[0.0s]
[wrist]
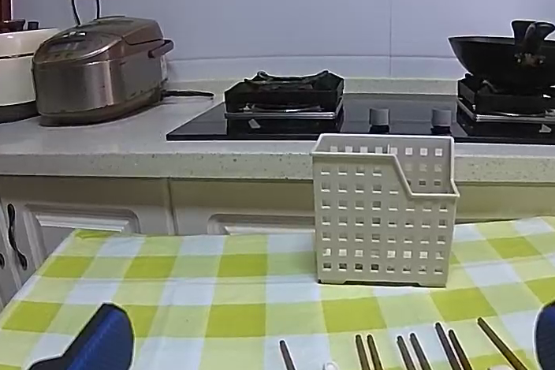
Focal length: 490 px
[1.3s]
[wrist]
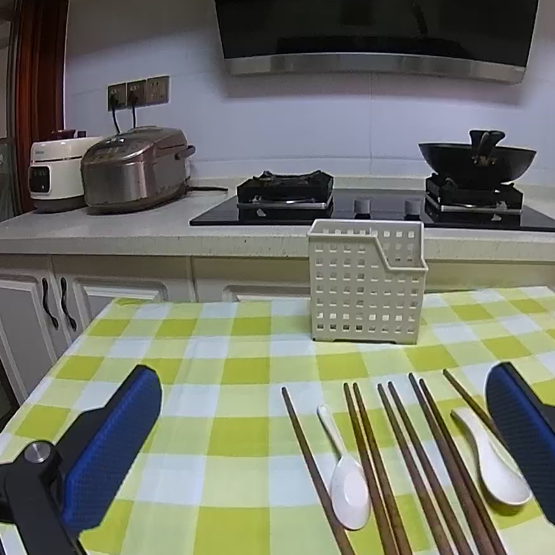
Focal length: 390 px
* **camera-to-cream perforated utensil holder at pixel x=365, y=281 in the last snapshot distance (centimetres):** 48
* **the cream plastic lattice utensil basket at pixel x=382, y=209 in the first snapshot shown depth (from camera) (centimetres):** 49
